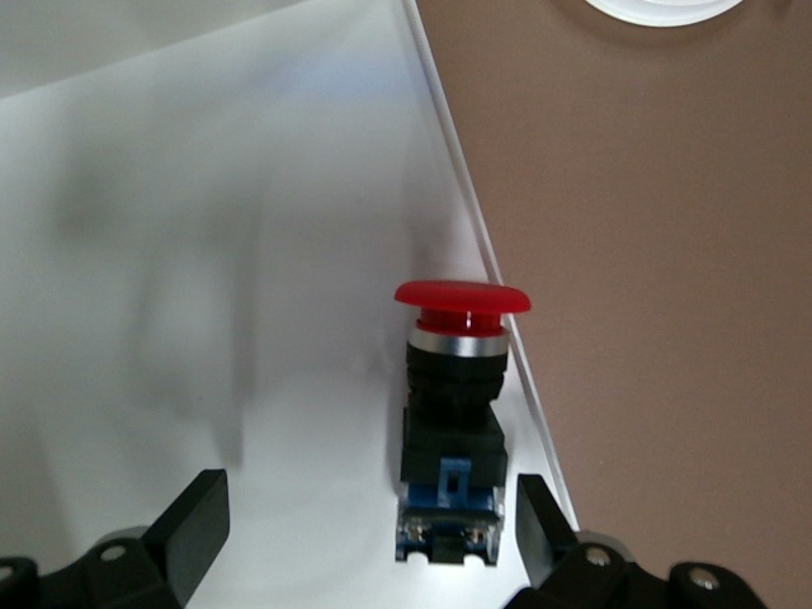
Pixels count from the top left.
Q: What movement along the gripper's own three axes takes its tips to the button at pixel x=458, y=419?
A: 1.0 inches to the right, 1.2 inches up, 0.9 inches back
